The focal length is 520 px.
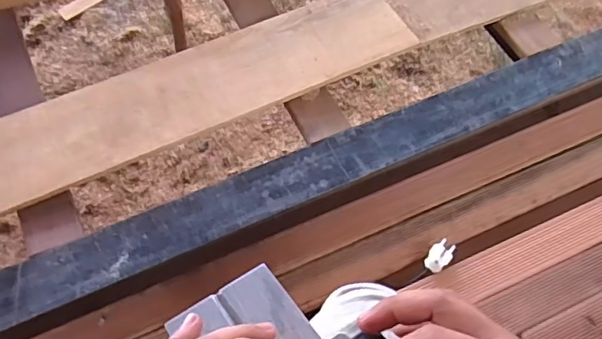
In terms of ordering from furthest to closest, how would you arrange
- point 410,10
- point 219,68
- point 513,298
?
point 410,10
point 219,68
point 513,298

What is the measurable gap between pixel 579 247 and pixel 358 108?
1.304 metres

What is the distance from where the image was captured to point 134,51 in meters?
2.296

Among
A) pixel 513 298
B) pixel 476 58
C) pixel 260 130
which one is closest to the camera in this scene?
pixel 513 298

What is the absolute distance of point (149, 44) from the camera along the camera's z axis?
2317 millimetres

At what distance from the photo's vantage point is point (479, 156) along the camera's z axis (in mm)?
1040

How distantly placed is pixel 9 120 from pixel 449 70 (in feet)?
5.858

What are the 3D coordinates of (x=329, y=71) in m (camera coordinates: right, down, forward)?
(0.056, -0.189, 1.012)

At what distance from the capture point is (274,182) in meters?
0.924

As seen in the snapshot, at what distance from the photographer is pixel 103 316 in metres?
0.851

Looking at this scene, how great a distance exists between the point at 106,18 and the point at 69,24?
6.64 inches

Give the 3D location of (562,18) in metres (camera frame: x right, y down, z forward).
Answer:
(1.235, -0.714, 2.465)

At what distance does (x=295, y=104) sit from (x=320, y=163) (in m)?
0.138

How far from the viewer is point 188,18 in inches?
94.70

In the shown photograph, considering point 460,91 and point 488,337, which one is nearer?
point 488,337

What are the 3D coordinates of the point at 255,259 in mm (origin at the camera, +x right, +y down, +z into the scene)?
(-80, 157, 913)

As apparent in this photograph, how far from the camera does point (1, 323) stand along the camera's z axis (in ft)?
2.655

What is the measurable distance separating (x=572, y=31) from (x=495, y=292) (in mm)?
1976

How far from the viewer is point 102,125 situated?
955 millimetres

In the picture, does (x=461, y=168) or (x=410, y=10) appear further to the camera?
(x=410, y=10)

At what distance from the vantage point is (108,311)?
85.4 centimetres

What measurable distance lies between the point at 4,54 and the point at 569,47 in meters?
1.173

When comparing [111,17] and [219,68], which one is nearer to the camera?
[219,68]
